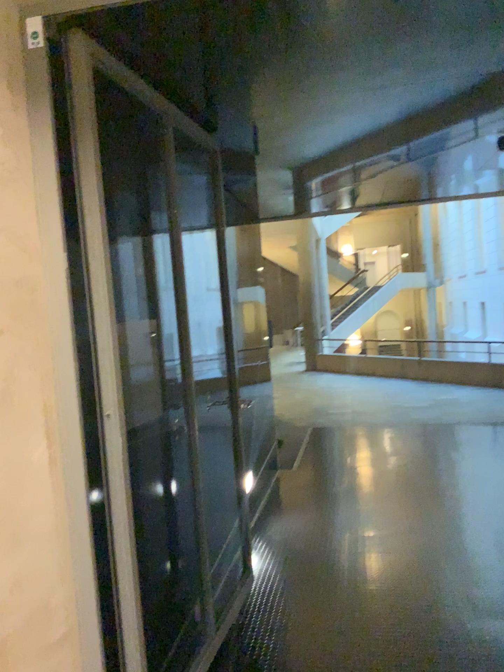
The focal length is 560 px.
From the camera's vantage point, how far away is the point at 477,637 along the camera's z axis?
259cm

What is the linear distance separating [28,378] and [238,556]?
225cm

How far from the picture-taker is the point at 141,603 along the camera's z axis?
249cm

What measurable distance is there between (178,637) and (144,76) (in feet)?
7.94

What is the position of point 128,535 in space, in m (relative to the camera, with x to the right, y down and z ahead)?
(-0.41, 0.69, 1.86)

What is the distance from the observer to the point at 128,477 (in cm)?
193

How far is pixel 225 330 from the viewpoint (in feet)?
10.3

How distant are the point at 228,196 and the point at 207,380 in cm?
104

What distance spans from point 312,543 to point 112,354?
2.62 metres

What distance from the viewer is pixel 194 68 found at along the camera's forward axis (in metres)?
2.25

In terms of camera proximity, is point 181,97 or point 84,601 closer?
point 84,601

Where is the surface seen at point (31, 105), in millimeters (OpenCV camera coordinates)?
(-652, -664, 1657)

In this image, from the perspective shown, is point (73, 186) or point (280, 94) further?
point (280, 94)

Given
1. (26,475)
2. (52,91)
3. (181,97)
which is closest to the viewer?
(26,475)

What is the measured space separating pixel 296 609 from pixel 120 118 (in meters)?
2.57

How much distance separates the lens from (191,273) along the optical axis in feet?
9.90

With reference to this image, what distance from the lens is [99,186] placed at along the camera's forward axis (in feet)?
6.02

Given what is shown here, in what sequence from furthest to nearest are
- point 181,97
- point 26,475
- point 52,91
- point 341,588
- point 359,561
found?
1. point 359,561
2. point 341,588
3. point 181,97
4. point 52,91
5. point 26,475

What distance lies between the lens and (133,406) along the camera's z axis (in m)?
2.38

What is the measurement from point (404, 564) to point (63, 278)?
8.94 feet

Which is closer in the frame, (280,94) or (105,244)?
(105,244)

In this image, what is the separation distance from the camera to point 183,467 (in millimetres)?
2705

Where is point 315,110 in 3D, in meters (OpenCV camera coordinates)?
(0.31, -1.04, 2.67)
